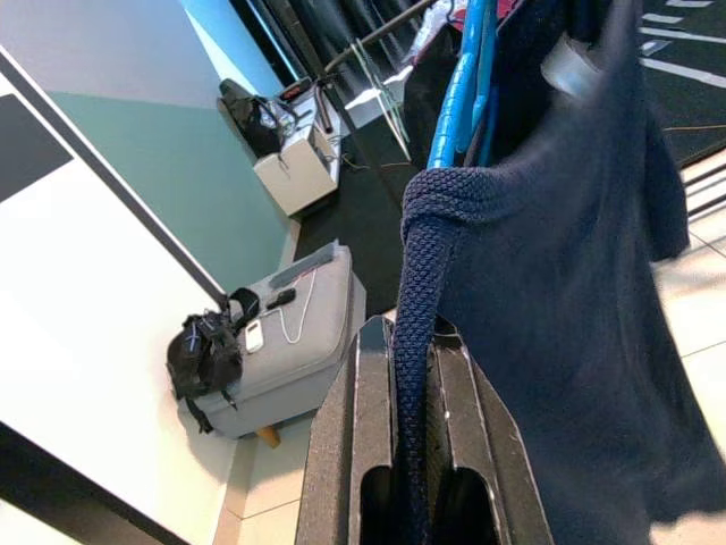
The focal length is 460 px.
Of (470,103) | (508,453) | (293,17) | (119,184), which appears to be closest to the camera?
(508,453)

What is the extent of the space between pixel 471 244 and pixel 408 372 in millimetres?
30

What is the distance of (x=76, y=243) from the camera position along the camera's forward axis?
1.145 meters

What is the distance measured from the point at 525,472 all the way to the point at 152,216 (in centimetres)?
156.2

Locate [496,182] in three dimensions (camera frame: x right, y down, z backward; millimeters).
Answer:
(26, -18, -93)

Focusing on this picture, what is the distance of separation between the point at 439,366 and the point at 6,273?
1167 mm

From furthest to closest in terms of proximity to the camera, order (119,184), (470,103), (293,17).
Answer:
1. (119,184)
2. (293,17)
3. (470,103)

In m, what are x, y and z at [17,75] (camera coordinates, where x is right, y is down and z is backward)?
(-0.965, -0.541, -1.256)

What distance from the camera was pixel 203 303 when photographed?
1455 mm

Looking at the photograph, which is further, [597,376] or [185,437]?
[185,437]

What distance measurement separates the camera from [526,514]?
0.060 metres

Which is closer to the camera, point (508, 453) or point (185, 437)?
point (508, 453)

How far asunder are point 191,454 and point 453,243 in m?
1.222

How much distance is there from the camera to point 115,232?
4.190 ft

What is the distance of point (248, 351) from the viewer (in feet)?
3.783

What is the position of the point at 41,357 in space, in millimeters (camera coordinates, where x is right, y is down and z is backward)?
(-670, 177, -933)

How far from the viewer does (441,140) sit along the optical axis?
0.370ft

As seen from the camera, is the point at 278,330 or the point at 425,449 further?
the point at 278,330

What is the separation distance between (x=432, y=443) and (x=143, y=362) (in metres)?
1.227

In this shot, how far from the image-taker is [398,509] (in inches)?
2.76

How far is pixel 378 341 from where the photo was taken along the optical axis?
0.087 meters

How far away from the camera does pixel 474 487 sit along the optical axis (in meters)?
0.064
